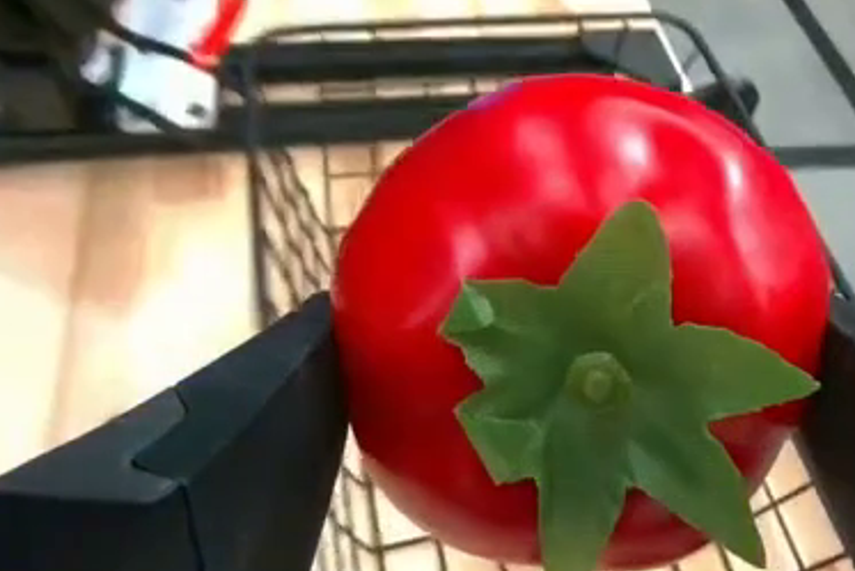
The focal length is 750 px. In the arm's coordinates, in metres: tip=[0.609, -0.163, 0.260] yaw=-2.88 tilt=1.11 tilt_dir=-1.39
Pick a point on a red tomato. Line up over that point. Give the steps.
Red tomato: pixel (493, 198)
Where the gripper would land: (592, 333)
Error right in the picture: about -0.018 m
Error up in the picture: about -0.001 m
Picture right, in the arm's axes = (cos(yaw), sin(yaw)) = (cos(-2.88), sin(-2.88)) = (-0.966, -0.259)
Picture up, in the arm's axes = (-sin(yaw), cos(yaw)) = (0.259, -0.966)
Move = error right * picture right + error up * picture up = -0.018 * (-0.966, -0.259) + (-0.001) * (0.259, -0.966) = (0.017, 0.006) m
New position = tip + move = (0.609, -0.163) + (0.017, 0.006) = (0.626, -0.157) m
Length of the move = sqrt(0.017^2 + 0.006^2) = 0.018 m
Lined up before the move (within 0.02 m)? 0.018 < 0.02, so yes
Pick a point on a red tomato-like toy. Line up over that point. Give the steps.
Red tomato-like toy: pixel (581, 267)
Where the gripper would land: (592, 333)
Error right in the picture: about -0.008 m
Error up in the picture: about -0.010 m (measured in the arm's xy plane; from this camera angle, the point appears above the landing spot)
Picture right, in the arm's axes = (cos(yaw), sin(yaw)) = (cos(-2.88), sin(-2.88)) = (-0.966, -0.259)
Picture up, in the arm's axes = (-sin(yaw), cos(yaw)) = (0.259, -0.966)
Move = error right * picture right + error up * picture up = -0.008 * (-0.966, -0.259) + (-0.010) * (0.259, -0.966) = (0.005, 0.012) m
New position = tip + move = (0.609, -0.163) + (0.005, 0.012) = (0.614, -0.151) m
Length of the move = sqrt(0.005^2 + 0.012^2) = 0.013 m
Lined up before the move (within 0.02 m)? 0.013 < 0.02, so yes
